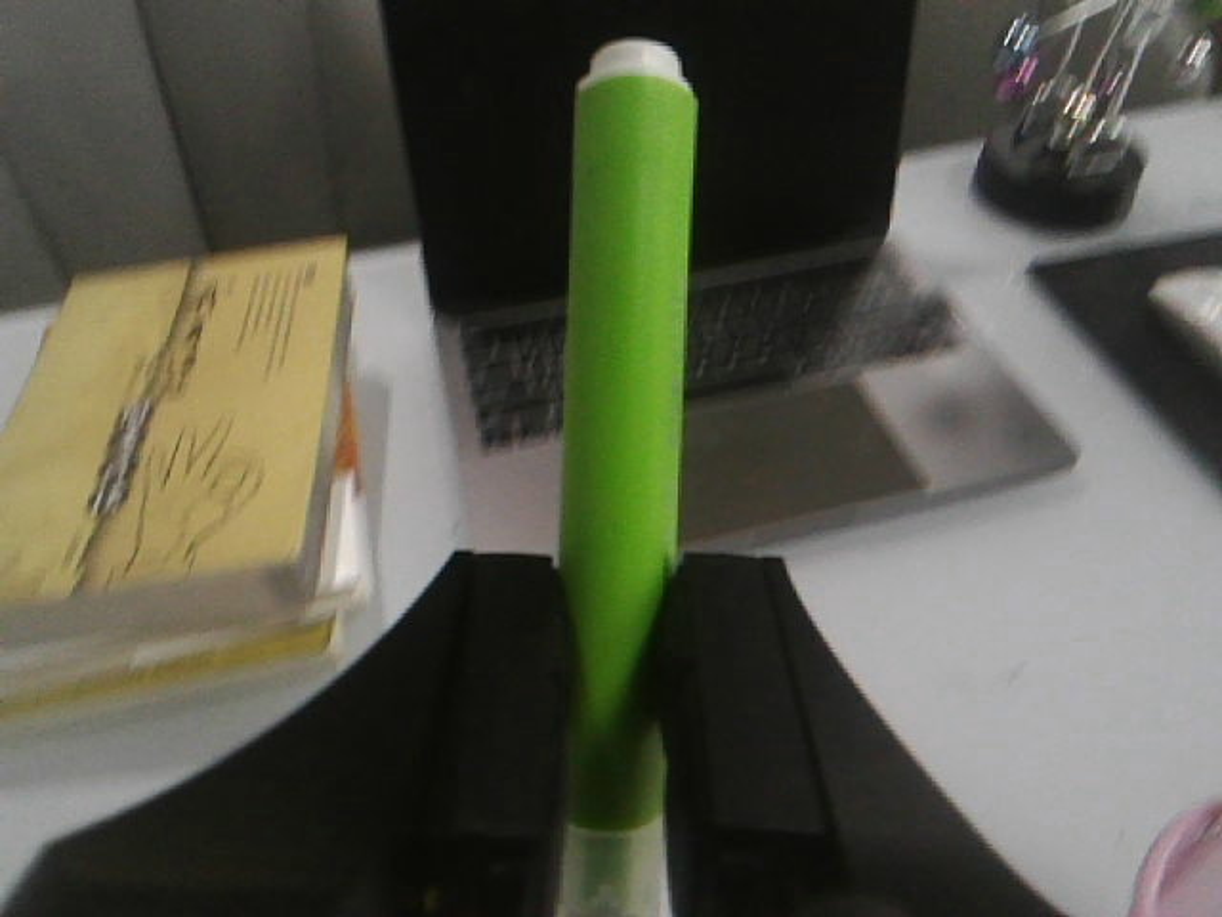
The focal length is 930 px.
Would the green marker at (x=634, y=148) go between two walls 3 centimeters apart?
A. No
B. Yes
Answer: B. Yes
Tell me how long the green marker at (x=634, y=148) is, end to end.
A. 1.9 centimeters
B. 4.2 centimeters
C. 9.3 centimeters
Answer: C. 9.3 centimeters
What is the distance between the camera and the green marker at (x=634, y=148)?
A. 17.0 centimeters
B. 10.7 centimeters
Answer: B. 10.7 centimeters
